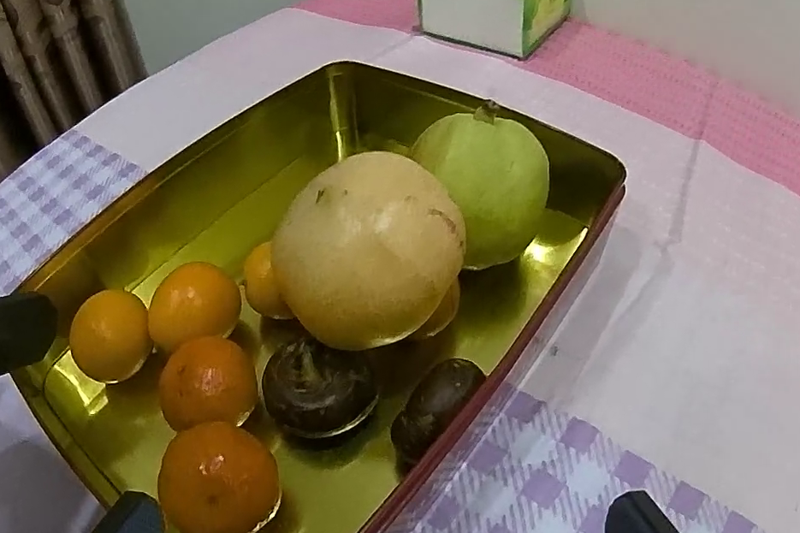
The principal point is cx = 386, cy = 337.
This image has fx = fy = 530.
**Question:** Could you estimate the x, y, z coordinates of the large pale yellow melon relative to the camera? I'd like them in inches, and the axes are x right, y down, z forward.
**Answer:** (-0.2, -1.0, 5.9)

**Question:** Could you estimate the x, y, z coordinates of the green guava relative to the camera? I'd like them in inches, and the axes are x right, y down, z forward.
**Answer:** (1.5, -2.4, 7.6)

